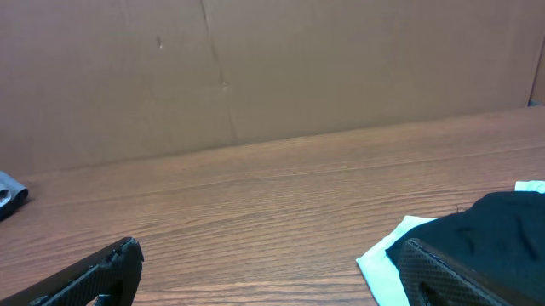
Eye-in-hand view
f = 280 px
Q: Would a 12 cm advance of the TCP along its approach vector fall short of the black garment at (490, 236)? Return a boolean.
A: true
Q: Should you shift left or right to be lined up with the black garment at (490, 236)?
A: right
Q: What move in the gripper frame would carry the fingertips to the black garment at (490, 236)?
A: 23.7 cm right, 13.5 cm down and 16.0 cm forward
